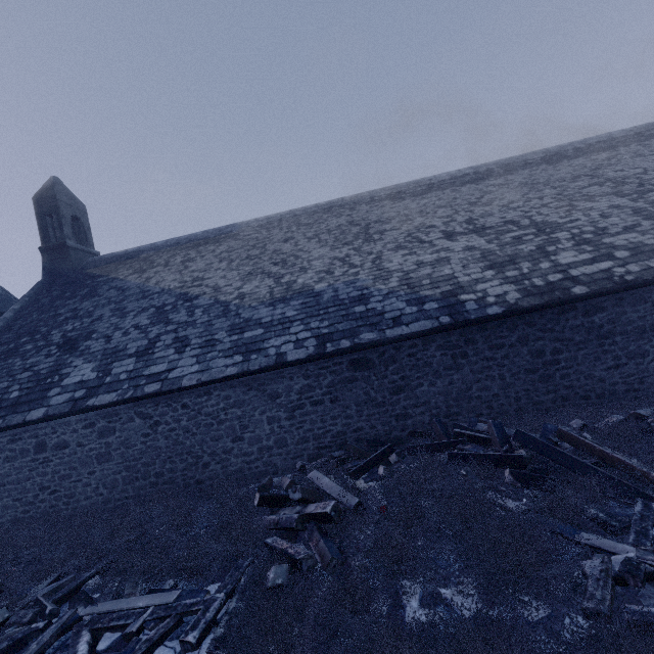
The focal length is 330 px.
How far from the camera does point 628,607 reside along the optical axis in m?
2.99

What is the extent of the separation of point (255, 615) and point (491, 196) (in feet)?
45.2

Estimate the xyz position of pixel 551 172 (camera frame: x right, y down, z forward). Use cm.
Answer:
(894, -617, 1304)

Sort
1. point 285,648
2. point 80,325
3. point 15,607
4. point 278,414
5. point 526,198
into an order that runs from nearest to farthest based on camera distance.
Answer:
point 285,648, point 15,607, point 278,414, point 80,325, point 526,198

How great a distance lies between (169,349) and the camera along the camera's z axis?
9.06 m

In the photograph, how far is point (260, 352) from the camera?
8289mm

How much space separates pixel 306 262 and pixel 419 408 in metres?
5.98

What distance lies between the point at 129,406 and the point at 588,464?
9532 mm

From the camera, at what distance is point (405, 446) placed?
25.9ft

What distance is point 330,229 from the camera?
500 inches

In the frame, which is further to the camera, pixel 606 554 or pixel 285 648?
pixel 606 554

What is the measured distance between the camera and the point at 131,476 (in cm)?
817

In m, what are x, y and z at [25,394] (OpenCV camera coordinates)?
(-8.18, 1.84, 8.86)

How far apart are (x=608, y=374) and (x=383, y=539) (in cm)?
685

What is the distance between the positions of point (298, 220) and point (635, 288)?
11.2 m

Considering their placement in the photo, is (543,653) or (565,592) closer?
(543,653)

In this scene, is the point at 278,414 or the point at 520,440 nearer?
the point at 520,440

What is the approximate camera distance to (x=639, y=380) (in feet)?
25.2

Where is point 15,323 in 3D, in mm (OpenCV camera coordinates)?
(-11285, -130, 11859)

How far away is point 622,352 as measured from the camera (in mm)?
7711

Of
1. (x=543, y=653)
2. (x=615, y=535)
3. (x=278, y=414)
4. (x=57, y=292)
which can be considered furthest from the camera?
(x=57, y=292)

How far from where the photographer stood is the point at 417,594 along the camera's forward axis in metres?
3.79

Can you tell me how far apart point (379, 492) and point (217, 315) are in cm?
665
